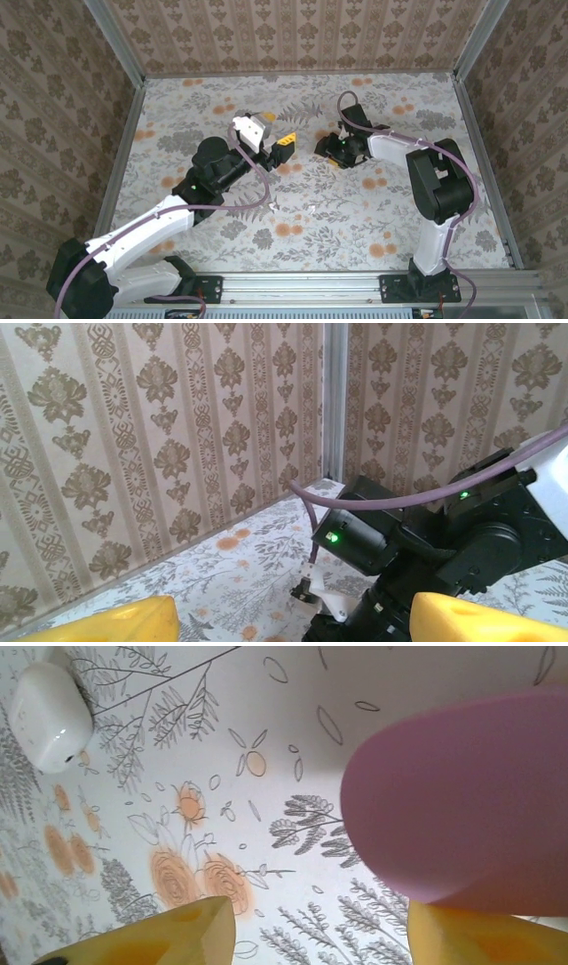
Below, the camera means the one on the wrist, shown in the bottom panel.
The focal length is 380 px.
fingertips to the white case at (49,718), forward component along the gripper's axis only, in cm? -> 10.5 centimetres.
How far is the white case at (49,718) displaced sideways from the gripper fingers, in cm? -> Left 12.8 centimetres.
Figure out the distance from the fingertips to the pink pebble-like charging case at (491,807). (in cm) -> 4.9 centimetres.
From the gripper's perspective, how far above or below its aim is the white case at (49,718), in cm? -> Up 1.6 centimetres.
